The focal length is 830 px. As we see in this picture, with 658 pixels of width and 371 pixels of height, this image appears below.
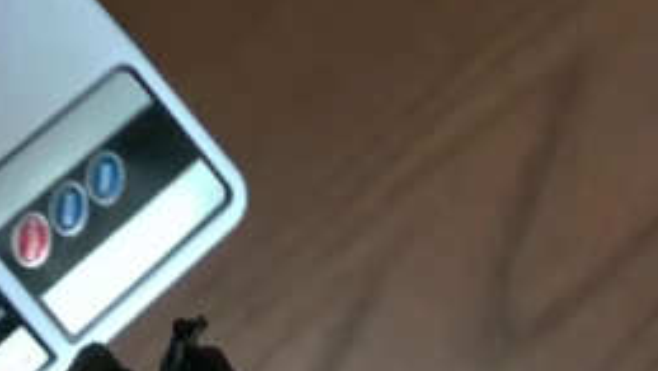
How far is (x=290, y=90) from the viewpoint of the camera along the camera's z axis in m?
0.29

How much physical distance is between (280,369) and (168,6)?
0.414 ft

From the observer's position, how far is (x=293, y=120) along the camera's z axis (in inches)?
11.26

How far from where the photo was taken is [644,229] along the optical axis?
0.32 metres

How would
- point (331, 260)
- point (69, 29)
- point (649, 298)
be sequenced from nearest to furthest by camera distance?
point (69, 29) → point (331, 260) → point (649, 298)

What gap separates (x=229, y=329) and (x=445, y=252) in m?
0.08

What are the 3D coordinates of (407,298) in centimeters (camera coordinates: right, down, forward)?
(2.4, 3.7, 29.2)

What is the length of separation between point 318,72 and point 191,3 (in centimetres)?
5.0

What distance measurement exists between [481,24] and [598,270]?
0.10 meters

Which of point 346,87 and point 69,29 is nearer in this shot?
point 69,29

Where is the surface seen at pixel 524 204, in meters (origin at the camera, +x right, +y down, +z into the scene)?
(0.066, 0.006, 0.310)

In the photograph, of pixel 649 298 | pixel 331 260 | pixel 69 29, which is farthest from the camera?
pixel 649 298

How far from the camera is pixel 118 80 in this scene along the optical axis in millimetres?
246

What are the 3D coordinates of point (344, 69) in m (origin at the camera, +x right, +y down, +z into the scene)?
(0.004, -0.041, 0.294)

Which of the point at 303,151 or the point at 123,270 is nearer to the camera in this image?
the point at 123,270

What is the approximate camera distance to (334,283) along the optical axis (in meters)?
0.28

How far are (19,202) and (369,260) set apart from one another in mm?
119

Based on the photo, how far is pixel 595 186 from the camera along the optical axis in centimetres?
32.0

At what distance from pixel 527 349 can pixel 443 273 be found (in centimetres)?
3.8

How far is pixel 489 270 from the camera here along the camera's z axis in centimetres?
30.3

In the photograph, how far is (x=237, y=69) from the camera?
28.2 cm

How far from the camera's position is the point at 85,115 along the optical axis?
242mm

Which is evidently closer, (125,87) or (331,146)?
(125,87)
